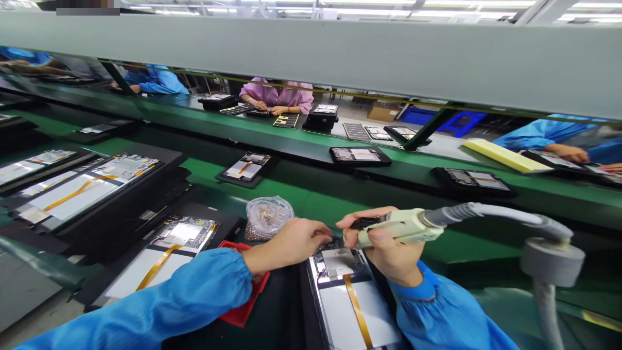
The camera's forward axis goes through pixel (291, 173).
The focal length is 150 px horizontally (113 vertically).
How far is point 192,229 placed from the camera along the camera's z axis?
34.2 cm

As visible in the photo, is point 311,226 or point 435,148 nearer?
point 311,226

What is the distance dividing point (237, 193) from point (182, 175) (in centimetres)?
16.9

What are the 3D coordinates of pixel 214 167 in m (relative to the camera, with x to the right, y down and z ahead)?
(-0.325, -0.033, 0.648)

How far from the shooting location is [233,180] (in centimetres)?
54.9

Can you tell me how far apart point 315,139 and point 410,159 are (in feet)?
1.562

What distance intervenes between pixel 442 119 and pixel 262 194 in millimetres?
864

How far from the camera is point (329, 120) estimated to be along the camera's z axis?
85.9 cm

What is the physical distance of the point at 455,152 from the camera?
0.852 m

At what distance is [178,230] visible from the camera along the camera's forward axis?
340 mm

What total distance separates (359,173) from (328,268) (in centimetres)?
47.3

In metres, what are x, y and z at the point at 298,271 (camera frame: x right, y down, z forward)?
(0.013, 0.240, 0.284)

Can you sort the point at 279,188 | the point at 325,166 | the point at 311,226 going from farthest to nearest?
the point at 325,166
the point at 279,188
the point at 311,226

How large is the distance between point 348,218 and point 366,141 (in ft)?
2.575

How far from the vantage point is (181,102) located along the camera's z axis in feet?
4.611

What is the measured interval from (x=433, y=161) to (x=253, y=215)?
0.863 m

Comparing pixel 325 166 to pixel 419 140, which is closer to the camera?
pixel 325 166

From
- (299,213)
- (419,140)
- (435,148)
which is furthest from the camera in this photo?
(435,148)

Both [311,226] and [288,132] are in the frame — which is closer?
[311,226]

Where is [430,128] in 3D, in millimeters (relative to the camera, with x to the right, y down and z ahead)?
(625, -267, 693)

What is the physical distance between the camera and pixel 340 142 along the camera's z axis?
815mm

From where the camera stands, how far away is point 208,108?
110.2 cm

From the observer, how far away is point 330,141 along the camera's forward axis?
2.708 ft
